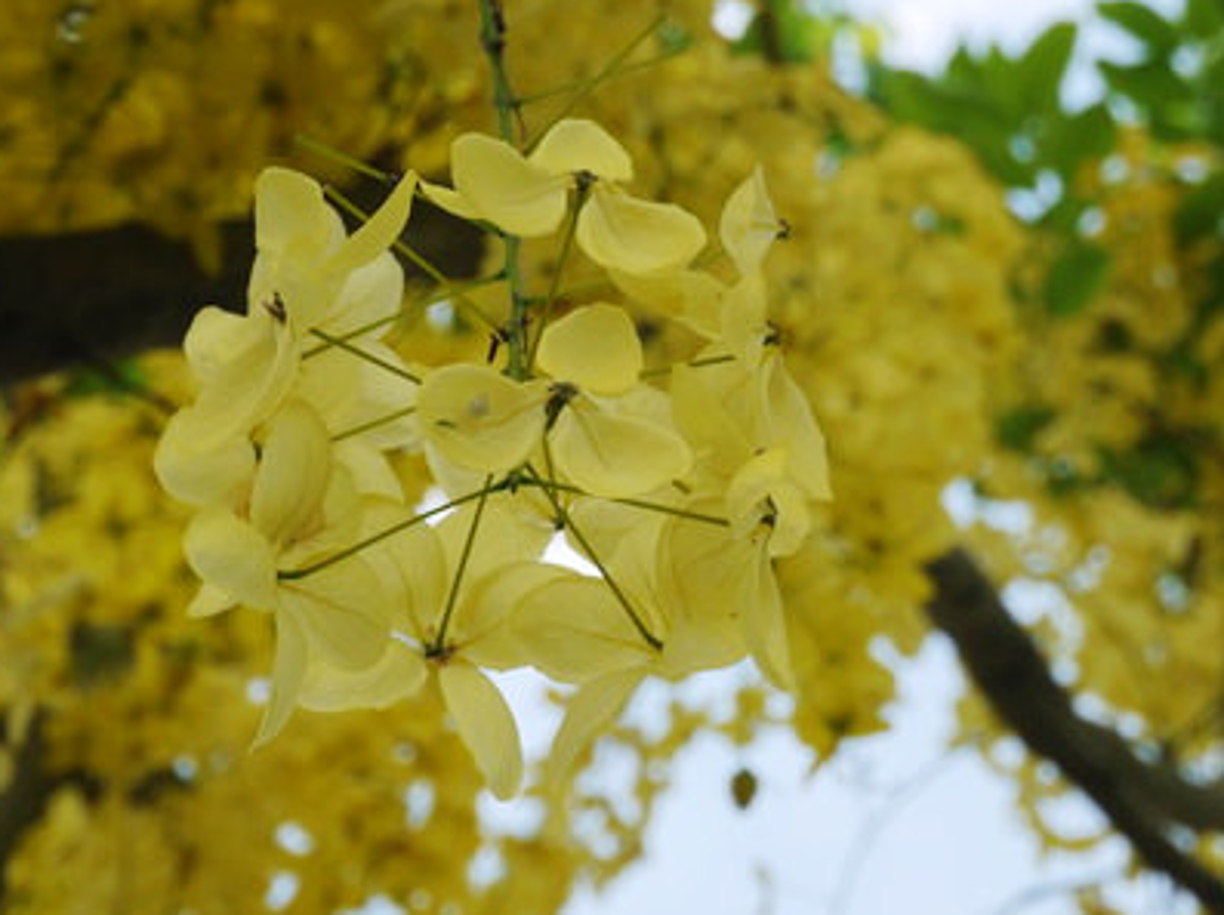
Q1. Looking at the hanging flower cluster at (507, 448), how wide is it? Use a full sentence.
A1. Width-wise, the hanging flower cluster at (507, 448) comes in at 5.5 in.

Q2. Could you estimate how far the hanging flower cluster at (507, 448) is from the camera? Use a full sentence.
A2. Looking through the camera, the hanging flower cluster at (507, 448) is about 22.2 in away.

